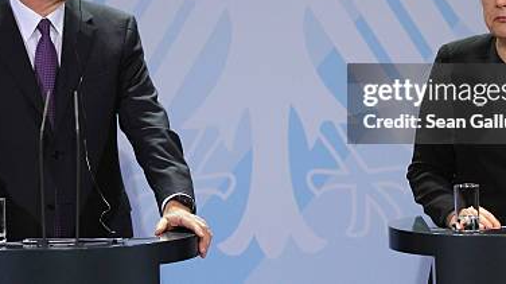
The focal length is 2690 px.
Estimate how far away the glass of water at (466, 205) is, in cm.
712.1
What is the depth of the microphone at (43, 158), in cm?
660.7
